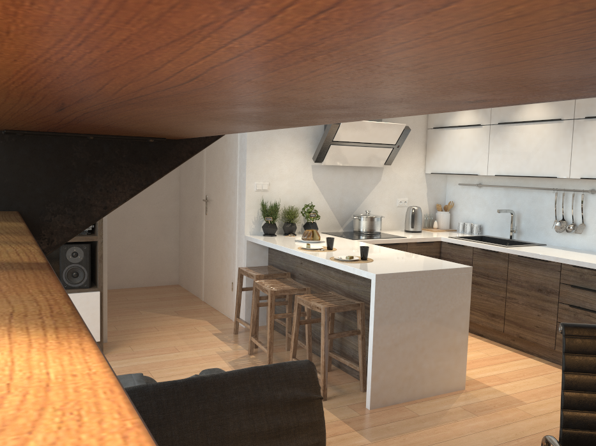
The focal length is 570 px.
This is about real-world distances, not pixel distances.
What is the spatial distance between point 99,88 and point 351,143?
504cm

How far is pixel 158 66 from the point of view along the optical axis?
0.25 metres

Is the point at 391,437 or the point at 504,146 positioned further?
the point at 504,146

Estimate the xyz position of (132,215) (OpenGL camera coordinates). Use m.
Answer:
(-1.93, 0.09, -6.61)

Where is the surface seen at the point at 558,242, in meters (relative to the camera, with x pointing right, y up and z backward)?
(2.31, -0.17, -5.03)

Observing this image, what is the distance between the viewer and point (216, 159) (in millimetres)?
5711

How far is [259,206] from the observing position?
5.17 m

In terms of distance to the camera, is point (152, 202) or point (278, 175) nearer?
point (278, 175)

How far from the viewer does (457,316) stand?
3.77m

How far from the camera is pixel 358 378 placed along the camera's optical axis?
13.1ft

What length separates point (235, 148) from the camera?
5.28 metres

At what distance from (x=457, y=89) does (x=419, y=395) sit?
3.65m

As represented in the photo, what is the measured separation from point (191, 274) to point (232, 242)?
52.9 inches

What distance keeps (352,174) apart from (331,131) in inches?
27.2

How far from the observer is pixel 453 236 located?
5555mm

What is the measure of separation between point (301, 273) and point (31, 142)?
3846 millimetres

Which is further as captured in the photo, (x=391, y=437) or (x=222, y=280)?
(x=222, y=280)

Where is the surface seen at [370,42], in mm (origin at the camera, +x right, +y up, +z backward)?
(24, 61, -192)

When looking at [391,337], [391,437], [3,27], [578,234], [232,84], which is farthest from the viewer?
[578,234]

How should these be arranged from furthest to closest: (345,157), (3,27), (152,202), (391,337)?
(152,202) → (345,157) → (391,337) → (3,27)

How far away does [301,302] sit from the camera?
3.83m

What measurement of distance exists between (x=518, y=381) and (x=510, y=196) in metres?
2.05

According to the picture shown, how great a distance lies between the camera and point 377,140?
5.40m
